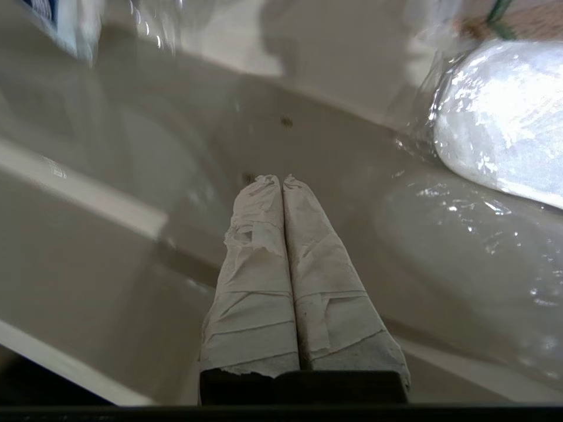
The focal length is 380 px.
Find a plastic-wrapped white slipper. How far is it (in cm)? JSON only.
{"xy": [532, 117], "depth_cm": 17.8}
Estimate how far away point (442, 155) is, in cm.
21.3
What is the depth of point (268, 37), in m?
0.234
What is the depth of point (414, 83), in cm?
22.0
